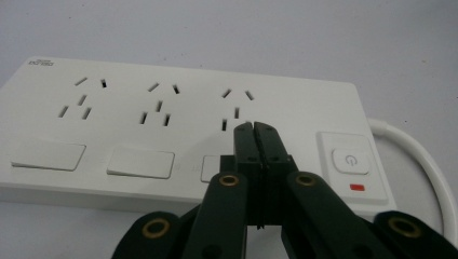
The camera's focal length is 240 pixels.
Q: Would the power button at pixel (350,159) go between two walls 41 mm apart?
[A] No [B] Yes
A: [B]
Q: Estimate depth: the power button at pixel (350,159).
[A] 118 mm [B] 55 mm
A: [A]
